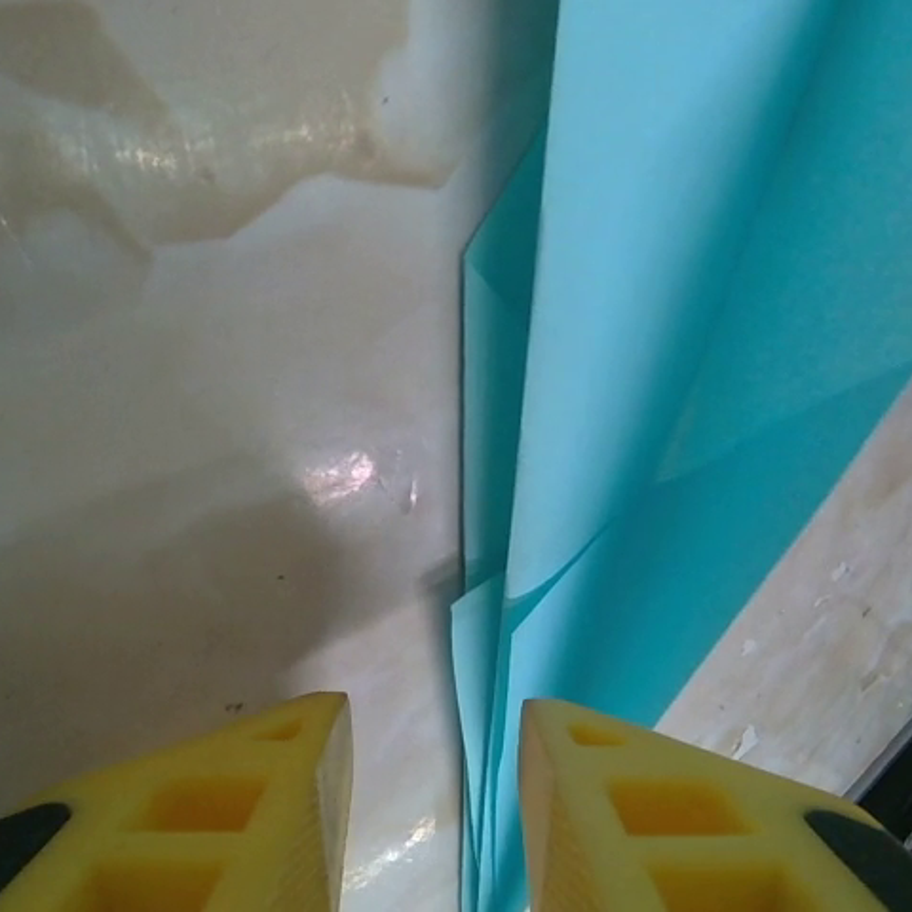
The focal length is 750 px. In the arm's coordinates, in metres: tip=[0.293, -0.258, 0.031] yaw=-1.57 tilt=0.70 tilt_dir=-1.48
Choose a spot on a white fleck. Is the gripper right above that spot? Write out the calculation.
White fleck: at (749, 740)
Spot straight below the gripper: (363, 672)
Offset right in the picture ≈ 0.131 m
Offset up in the picture ≈ -0.089 m
Picture right, in the arm's axes = (cos(yaw), sin(yaw)) = (cos(-1.57), sin(-1.57)) = (0.001, -1.000)
Picture up, in the arm's axes = (-sin(yaw), cos(yaw)) = (1.000, 0.001)
Move = offset right · picture right + offset up · picture up = 0.131 · (0.001, -1.000) + (-0.089) · (1.000, 0.001) = (-0.089, -0.131) m
New position = tip + move = (0.293, -0.258) + (-0.089, -0.131) = (0.204, -0.389) m
Length of the move = √((-0.089)² + (-0.131)²) = 0.158 m
Lined up (within 0.02 m)? 0.158 ≥ 0.02, so no
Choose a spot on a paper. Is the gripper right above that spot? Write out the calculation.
Paper: at (698, 274)
Spot straight below the gripper: (363, 672)
Offset right in the picture ≈ 0.063 m
Offset up in the picture ≈ 0.050 m
Picture right, in the arm's axes = (cos(yaw), sin(yaw)) = (cos(-1.57), sin(-1.57)) = (0.001, -1.000)
Picture up, in the arm's axes = (-sin(yaw), cos(yaw)) = (1.000, 0.001)
Move = offset right · picture right + offset up · picture up = 0.063 · (0.001, -1.000) + 0.050 · (1.000, 0.001) = (0.050, -0.063) m
New position = tip + move = (0.293, -0.258) + (0.050, -0.063) = (0.343, -0.321) m
Length of the move = √(0.050² + (-0.063)²) = 0.080 m
Lined up (within 0.02 m)? 0.080 ≥ 0.02, so no
